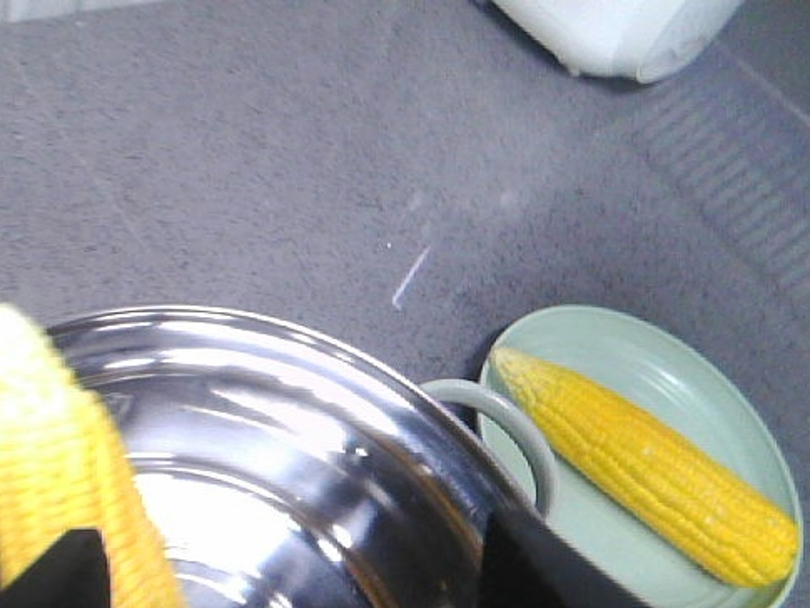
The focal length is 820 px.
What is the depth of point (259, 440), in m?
0.301
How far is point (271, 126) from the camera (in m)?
0.558
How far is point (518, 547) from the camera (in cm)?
10.4
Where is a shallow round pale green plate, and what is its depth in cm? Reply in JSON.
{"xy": [628, 354], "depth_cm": 51.3}
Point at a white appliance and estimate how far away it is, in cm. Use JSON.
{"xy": [642, 40], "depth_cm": 64.2}
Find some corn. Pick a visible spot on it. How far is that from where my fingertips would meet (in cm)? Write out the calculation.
Where the fingertips would meet: pixel (293, 572), depth ≈ 12.0 cm
Corn: pixel (723, 525), depth ≈ 43.2 cm
Forward = object depth - fingertip depth = 43.2 - 12.0 = 31.2 cm
Right of the fingertips ≈ 22.4 cm
Down from the fingertips ≈ 5.2 cm
Straight-line distance = sqrt(forward^2 + right^2 + down^2) = sqrt(31.2^2 + 22.4^2 + 5.2^2) = 38.8 cm
